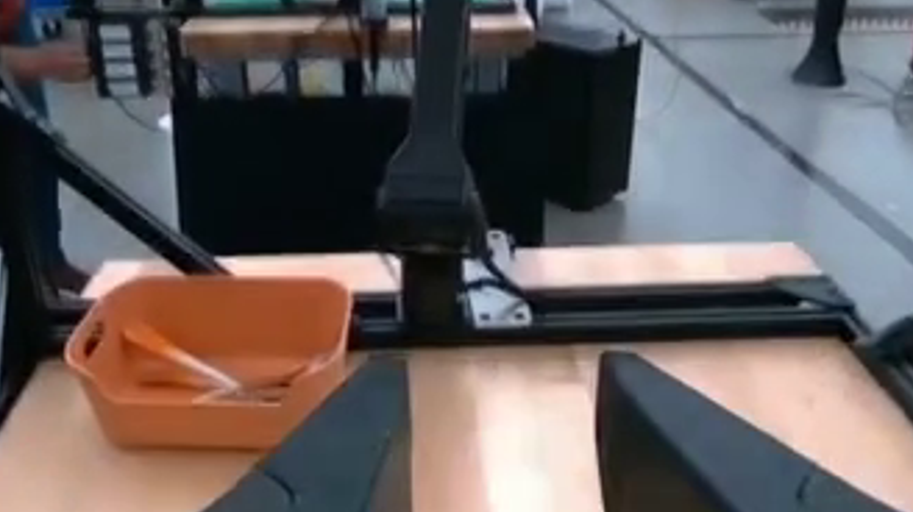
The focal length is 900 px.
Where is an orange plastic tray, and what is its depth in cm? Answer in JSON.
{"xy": [257, 324], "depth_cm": 76.8}
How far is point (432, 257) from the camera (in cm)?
80.0
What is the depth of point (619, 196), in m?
3.313
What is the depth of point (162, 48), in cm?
208.8
